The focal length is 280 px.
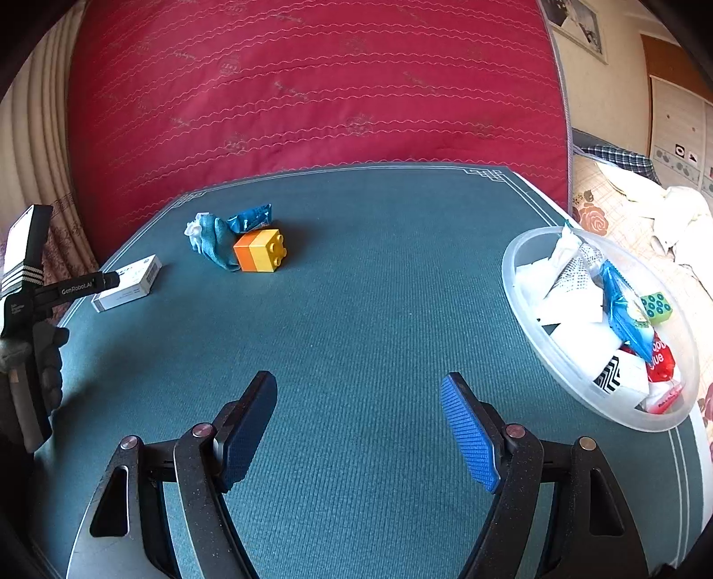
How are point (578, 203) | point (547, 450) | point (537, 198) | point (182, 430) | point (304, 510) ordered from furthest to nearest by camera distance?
point (578, 203) > point (537, 198) > point (182, 430) > point (304, 510) > point (547, 450)

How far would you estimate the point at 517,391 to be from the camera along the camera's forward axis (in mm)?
145

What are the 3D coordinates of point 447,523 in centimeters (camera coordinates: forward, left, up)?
(9.8, -4.5, -10.9)

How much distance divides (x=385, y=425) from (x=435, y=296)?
0.113 metres

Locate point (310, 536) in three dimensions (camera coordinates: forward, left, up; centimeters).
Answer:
(9.9, 2.3, -11.7)

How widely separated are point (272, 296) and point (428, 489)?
192mm

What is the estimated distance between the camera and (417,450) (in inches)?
5.14

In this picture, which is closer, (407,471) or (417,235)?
(407,471)

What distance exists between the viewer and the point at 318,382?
0.553 ft

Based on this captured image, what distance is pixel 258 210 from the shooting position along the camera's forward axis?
0.256 metres

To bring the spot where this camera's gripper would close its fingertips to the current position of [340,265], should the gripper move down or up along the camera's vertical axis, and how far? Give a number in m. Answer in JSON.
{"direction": "up", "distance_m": 0.071}

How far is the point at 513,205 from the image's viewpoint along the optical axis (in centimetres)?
34.0

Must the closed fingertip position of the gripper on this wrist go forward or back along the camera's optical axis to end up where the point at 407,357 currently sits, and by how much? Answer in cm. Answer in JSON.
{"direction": "forward", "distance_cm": 4.7}

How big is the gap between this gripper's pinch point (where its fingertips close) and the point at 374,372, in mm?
43

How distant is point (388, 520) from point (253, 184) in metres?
0.562

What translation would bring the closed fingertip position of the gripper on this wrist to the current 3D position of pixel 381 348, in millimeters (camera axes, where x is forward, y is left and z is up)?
(55, -16, 5)

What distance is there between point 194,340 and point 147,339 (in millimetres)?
63

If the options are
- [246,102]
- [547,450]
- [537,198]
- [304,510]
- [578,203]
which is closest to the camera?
[547,450]

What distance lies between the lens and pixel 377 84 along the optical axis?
50.5 cm

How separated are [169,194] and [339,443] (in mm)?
811

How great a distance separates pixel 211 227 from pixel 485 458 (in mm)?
284

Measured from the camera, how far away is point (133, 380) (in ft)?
0.563

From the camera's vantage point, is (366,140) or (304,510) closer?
(304,510)

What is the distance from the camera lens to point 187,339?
20.3cm

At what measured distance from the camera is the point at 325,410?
154 mm

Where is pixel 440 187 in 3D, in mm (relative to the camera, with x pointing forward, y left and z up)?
(392, -131, 181)

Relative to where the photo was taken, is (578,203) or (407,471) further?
(578,203)
